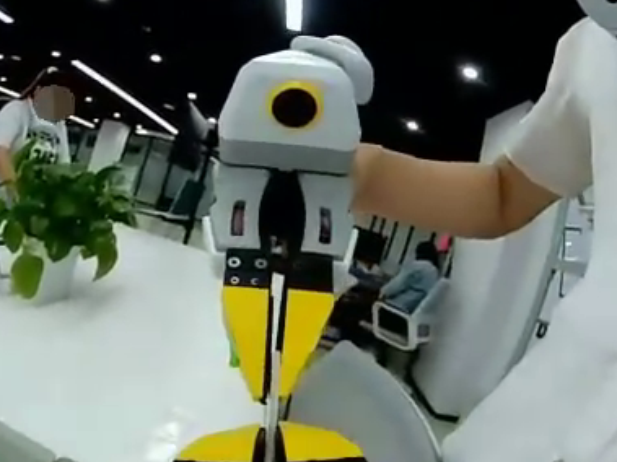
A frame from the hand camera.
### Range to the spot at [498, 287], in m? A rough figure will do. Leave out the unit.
2.0

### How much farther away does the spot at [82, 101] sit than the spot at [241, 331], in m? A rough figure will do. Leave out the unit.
4.4

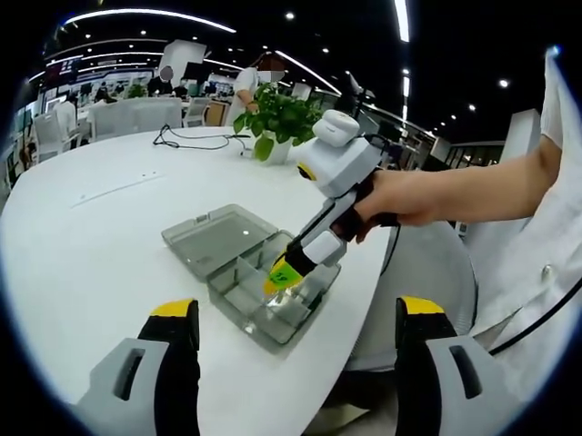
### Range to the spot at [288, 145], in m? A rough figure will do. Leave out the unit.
0.7

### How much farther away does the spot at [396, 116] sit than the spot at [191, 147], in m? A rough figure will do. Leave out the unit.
3.8

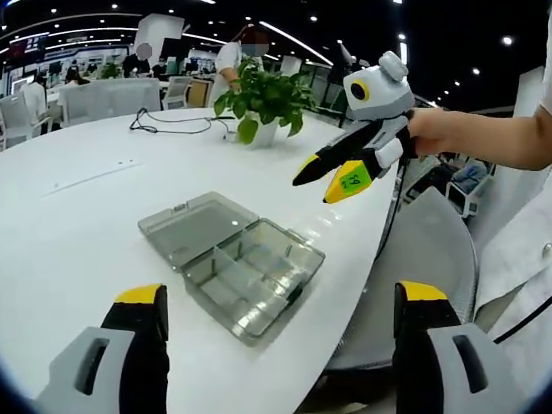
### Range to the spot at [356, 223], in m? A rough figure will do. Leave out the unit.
0.5

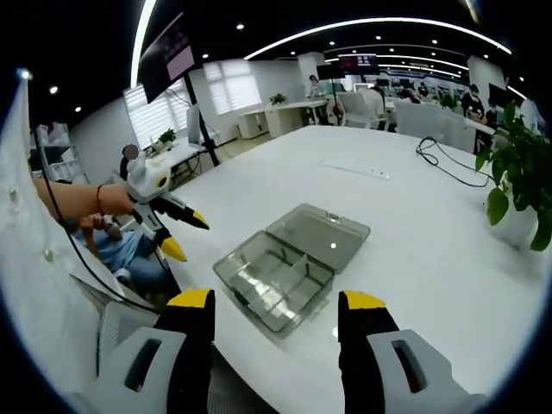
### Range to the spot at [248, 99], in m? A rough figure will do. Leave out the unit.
4.8

